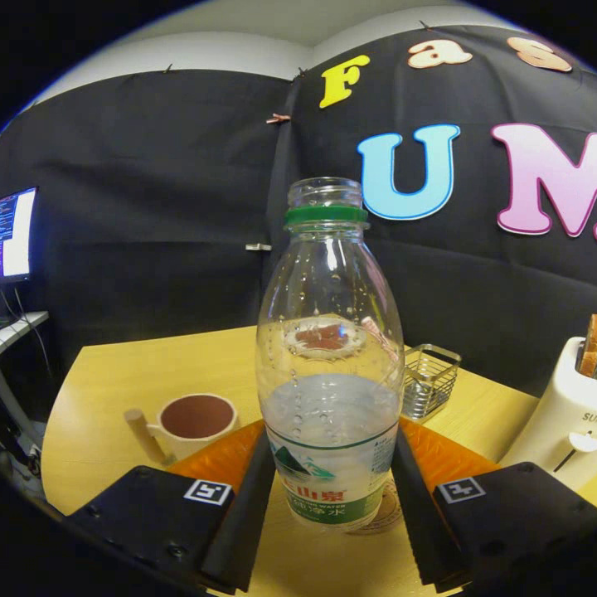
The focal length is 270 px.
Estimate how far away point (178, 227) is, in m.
0.856
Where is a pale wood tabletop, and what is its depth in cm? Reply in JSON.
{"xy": [128, 373], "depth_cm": 39.2}
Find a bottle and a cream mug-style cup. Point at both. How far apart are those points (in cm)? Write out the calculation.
Bottle: pixel (329, 356), depth ≈ 9.2 cm
Cream mug-style cup: pixel (196, 421), depth ≈ 23.2 cm
Gap in the image plane ≈ 18.1 cm
Depth gap = 23.2 − 9.2 = 14.0 cm
Distance = √(gap in the image plane² + depth gap²) = √(18.1² + 14.0²) = 22.9 cm
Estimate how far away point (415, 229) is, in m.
0.596
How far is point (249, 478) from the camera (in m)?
0.086
